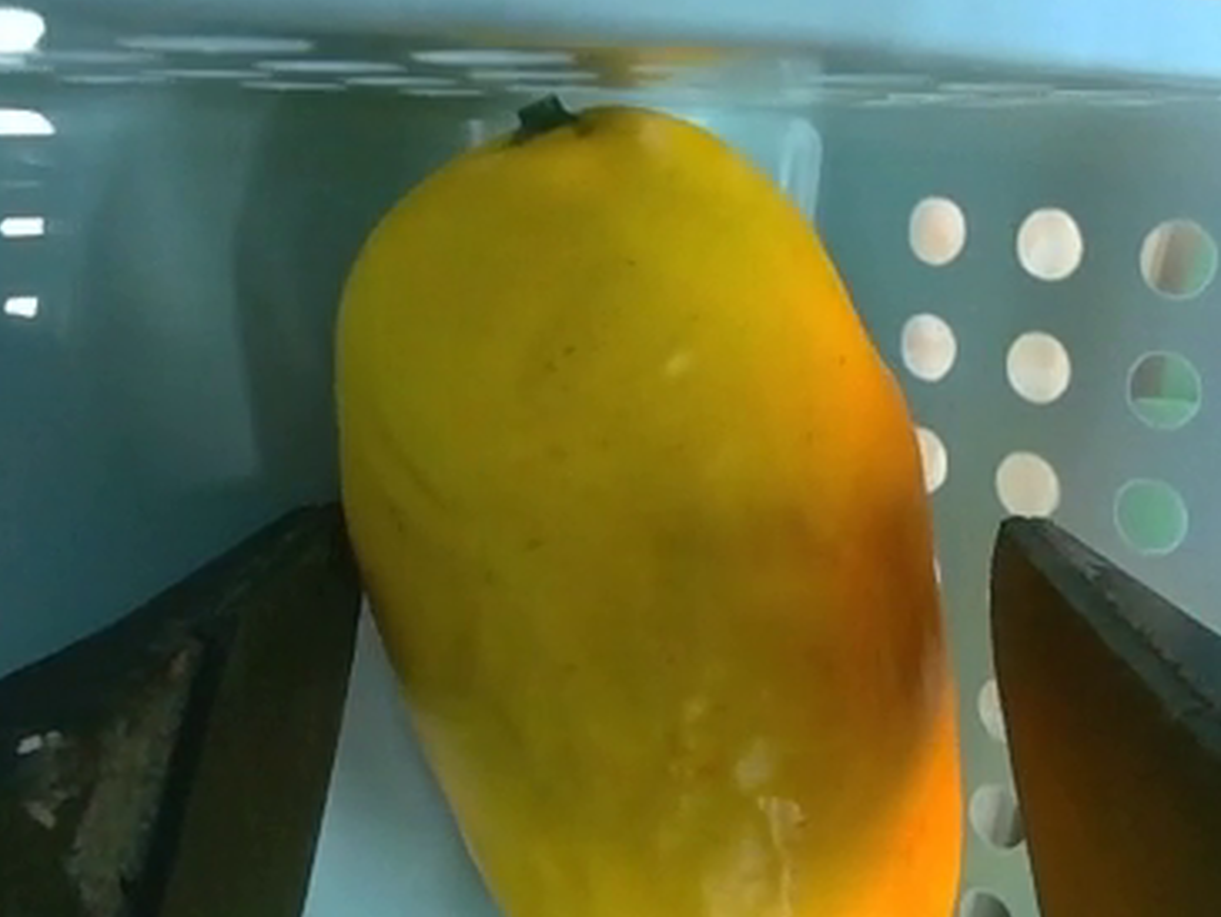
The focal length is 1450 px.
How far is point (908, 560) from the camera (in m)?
0.131
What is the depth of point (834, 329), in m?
0.126
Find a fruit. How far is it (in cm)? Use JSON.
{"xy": [633, 470], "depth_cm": 11.5}
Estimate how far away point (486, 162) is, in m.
0.122
